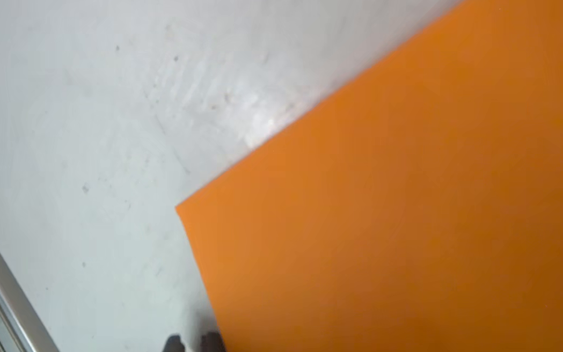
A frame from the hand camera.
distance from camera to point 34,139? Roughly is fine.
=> 0.11 metres
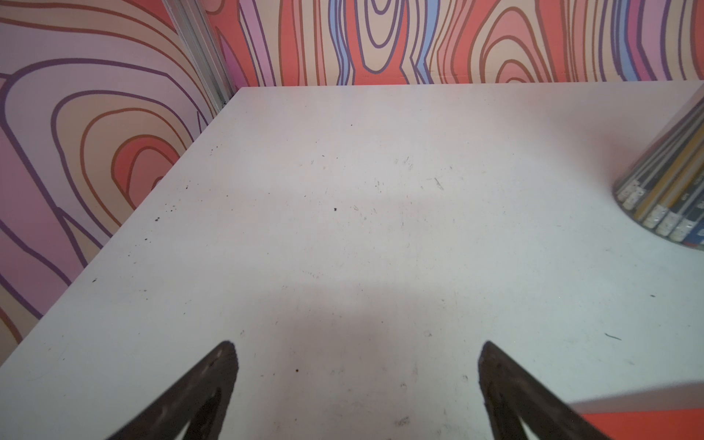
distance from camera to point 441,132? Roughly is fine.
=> 0.29 metres
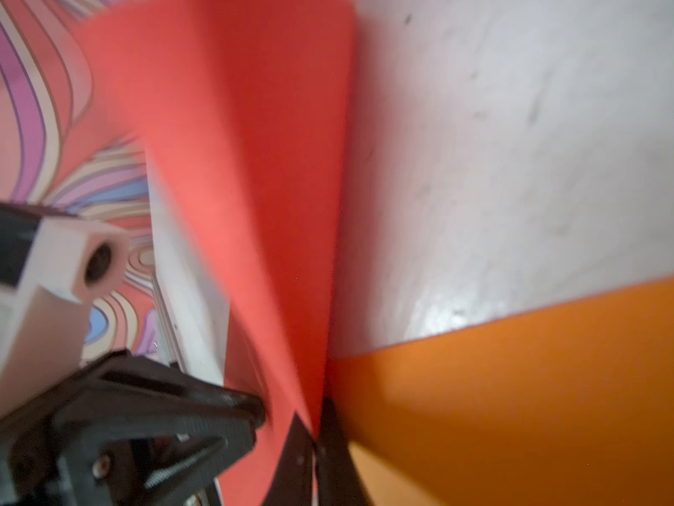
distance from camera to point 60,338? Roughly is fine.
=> 0.13 metres
